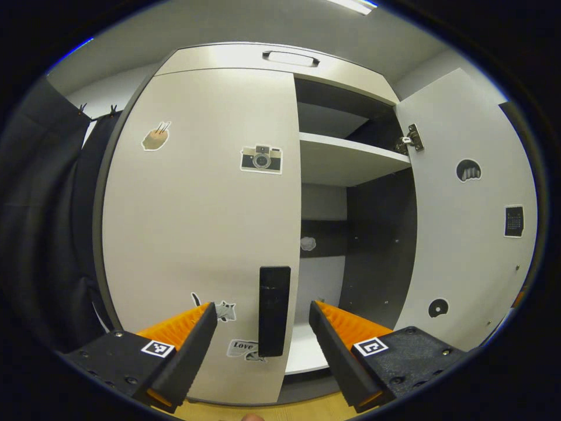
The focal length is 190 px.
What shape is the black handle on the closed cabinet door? It is a tall, upright rectangle.
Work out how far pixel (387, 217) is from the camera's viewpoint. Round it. Depth: 15 inches.
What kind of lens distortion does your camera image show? Strong fisheye distortion
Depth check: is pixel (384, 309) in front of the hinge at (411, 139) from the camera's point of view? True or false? false
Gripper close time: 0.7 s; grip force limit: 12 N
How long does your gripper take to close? My gripper takes 0.7 s to close.
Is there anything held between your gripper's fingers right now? No, my gripper's fingers are open and not holding anything.
